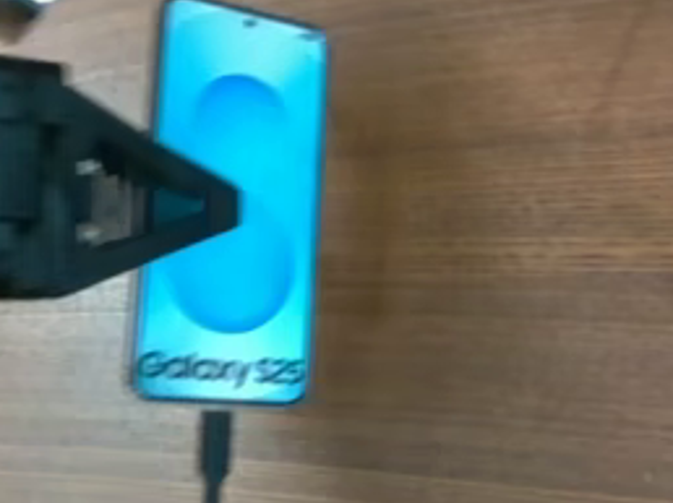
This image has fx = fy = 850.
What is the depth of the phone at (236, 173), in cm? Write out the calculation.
Actual size ~ 14.2 cm
Endpoints: (218, 399), (250, 12)
Size in pixels = sqrt((250 - 218)**2 + (399 - 12)**2) = 388 px
Depth = focal length * actual size / size in pixels = 850 * 14.2 / 388 = 31.1 cm
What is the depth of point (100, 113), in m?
0.260
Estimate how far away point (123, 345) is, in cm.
40.5
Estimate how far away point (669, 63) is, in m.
0.324
